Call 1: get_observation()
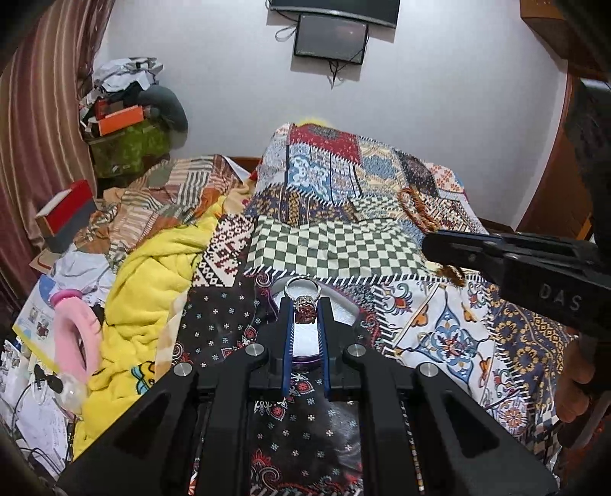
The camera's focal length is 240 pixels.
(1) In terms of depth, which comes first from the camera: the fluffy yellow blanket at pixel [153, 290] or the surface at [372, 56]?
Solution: The fluffy yellow blanket at pixel [153, 290]
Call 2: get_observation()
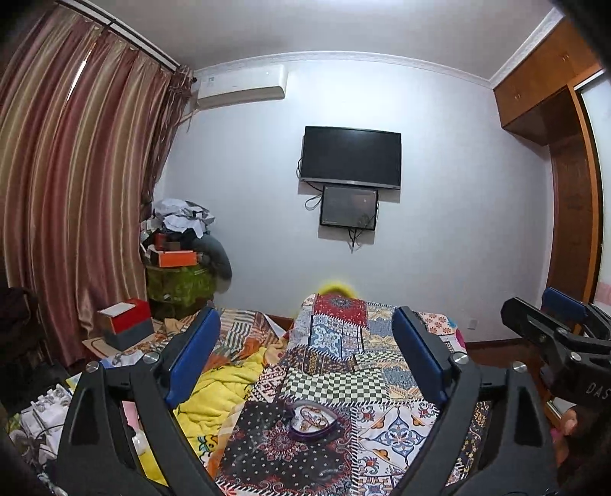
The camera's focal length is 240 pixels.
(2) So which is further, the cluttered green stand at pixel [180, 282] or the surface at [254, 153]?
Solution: The surface at [254, 153]
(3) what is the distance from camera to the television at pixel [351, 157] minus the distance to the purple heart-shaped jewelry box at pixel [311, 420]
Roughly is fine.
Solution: Approx. 1.21 metres
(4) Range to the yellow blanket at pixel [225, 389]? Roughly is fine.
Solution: Approx. 0.50 metres
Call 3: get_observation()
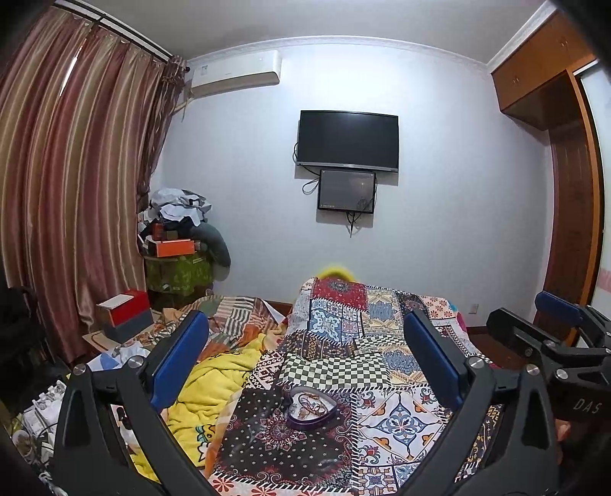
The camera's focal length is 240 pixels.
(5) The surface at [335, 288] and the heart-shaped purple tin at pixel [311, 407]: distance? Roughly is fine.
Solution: Approx. 0.65 metres
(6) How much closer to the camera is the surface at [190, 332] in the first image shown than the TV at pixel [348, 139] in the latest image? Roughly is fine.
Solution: 1.29 metres
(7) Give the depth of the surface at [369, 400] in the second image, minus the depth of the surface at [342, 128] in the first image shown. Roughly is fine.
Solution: -0.92 metres
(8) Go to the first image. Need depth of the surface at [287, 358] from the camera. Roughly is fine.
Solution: Approx. 0.08 metres
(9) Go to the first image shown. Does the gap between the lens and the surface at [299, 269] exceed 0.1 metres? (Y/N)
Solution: Y
